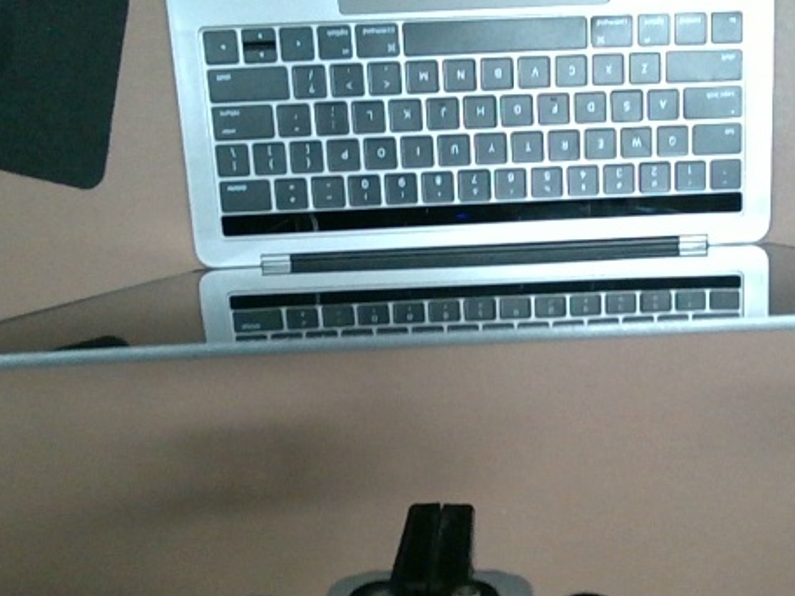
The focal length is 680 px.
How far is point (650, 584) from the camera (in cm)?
40.0
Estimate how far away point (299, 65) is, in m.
0.338
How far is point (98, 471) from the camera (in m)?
0.376
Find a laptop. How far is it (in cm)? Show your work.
Location: (462, 63)
Edge pixels: (175, 69), (771, 69)
Apparent size = 771 - 175 = 596 px
Real size ~ 30.3 cm
Distance from the camera = focal length * real size / apparent size = 680 * 30.3 / 596 = 34.6 cm
